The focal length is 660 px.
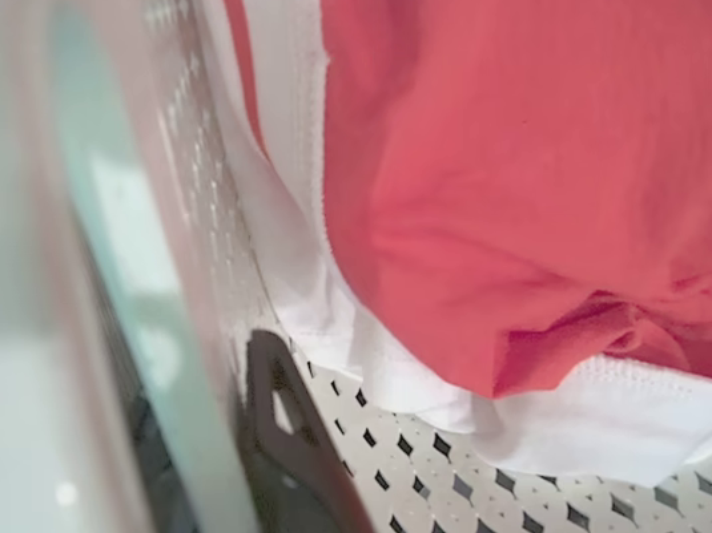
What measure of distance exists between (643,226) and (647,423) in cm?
6.7

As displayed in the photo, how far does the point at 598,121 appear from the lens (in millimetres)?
142

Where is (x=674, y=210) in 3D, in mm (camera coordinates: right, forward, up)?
(67, 151, 12)

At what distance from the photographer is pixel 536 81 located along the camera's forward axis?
0.447ft

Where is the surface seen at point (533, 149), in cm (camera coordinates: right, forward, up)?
(3.5, 14.1, 2.4)

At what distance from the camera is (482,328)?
0.161 meters

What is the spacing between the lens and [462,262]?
0.152 meters

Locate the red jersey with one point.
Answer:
[591, 144]

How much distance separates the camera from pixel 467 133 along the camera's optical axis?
136 mm

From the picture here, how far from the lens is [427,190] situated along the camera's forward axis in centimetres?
14.0

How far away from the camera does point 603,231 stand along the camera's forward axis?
152mm

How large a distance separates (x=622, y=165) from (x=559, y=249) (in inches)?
0.83

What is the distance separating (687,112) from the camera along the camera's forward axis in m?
0.143
